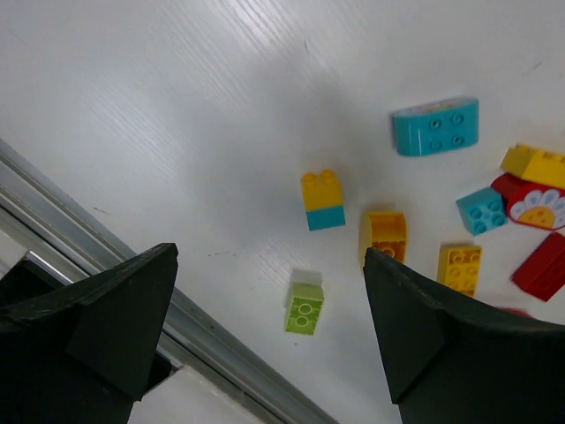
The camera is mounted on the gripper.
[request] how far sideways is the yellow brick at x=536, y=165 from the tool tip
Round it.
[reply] right by 8 inches
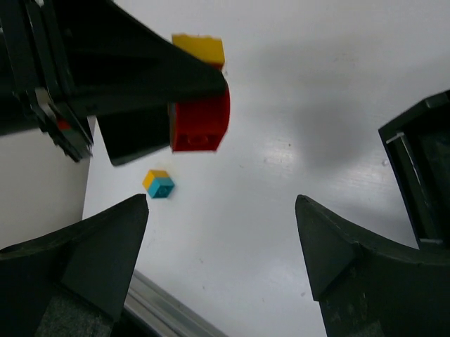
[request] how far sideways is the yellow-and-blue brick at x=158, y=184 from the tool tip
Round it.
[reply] left by 4 inches
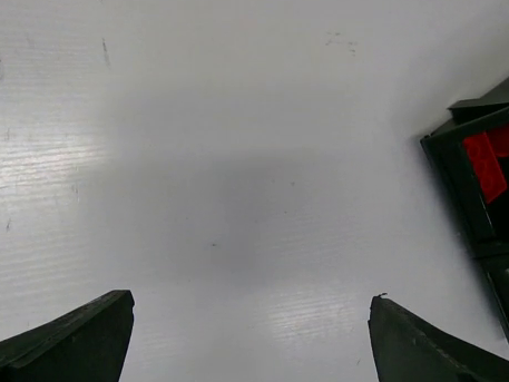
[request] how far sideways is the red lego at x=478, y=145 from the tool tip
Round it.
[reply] right by 7 inches
